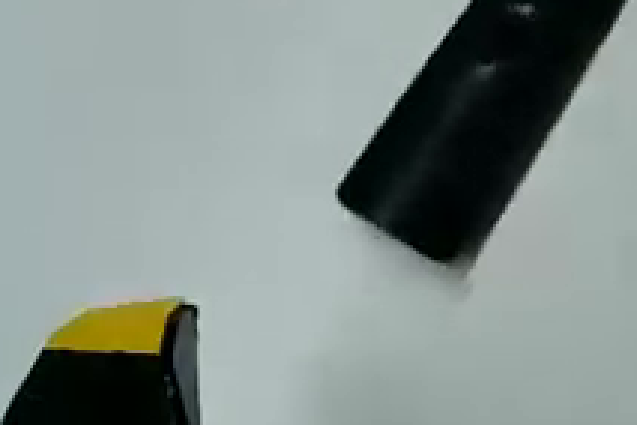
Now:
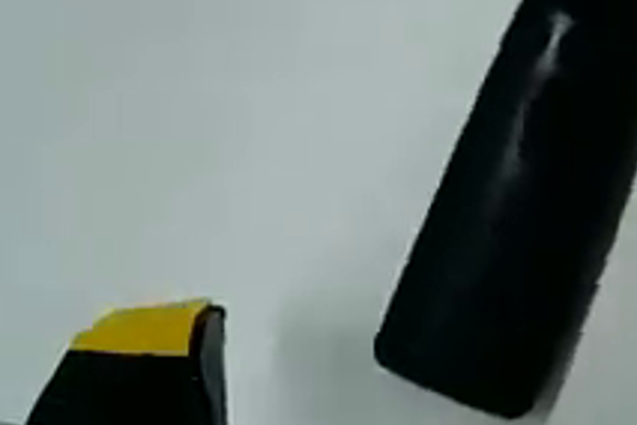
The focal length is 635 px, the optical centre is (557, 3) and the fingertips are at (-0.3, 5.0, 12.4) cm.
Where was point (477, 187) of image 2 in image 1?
[445, 87]
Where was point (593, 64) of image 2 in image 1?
[549, 13]
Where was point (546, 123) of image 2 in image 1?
[507, 50]
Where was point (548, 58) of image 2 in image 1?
[522, 5]
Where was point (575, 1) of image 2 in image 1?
out of view
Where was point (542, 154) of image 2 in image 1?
[506, 70]
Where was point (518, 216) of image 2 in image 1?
[473, 109]
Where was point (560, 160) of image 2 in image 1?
[516, 80]
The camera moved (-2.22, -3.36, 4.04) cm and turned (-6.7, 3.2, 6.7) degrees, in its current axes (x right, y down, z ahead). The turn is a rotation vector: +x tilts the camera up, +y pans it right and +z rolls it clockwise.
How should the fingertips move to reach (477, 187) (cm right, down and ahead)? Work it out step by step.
Same point in image 1: (445, 87)
Lens distortion: small
Corrected for the turn = (445, 87) rotated by (6.7, -3.2, -6.7) degrees = (416, 27)
Parallax in y = 27 - 187 = -160 px
Pixels from centre = 27 - 3 = 24 px
Depth = (focal length · move down - pixels from centre · move ahead) / parallax = (635 · (-3.36) - 24 · 4.04) / (-160) = (-2133.6 - 96.96) / (-160) = -2230.56 / (-160) = 13.9 cm
Right of the camera ≈ -1.8 cm
Down from the camera ≈ 4.2 cm
From the fingertips = (right, down, depth) - fingertips = (-1.8, 4.2, 13.9) - (-0.3, 5.0, 12.4) = (-1.5, -0.8, 1.5) cm
Between the fingers? maybe
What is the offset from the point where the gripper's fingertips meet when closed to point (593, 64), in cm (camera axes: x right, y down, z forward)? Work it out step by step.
Same point in image 1: (549, 13)
Lens distortion: small
Corrected for the turn = (549, 13) rotated by (6.7, -3.2, -6.7) degrees = (510, -58)
Parallax in y = -58 - 64 = -122 px
Pixels from centre = -58 - 3 = -61 px
Depth = (focal length · move down - pixels from centre · move ahead) / parallax = (635 · (-3.36) - (-61) · 4.04) / (-122) = (-2133.6 - (-246.44)) / (-122) = -1887.16 / (-122) = 15.5 cm
Right of the camera = (x - centre x) · depth / focal length = (593 - 557) · 15.5 / 635 = 0.9 cm
Down from the camera = (y - centre y) · depth / focal length = (64 - 3) · 15.5 / 635 = 1.5 cm
From the fingertips = (right, down, depth) - fingertips = (0.9, 1.5, 15.5) - (-0.3, 5.0, 12.4) = (1.2, -3.5, 3.1) cm
Between the fingers? no
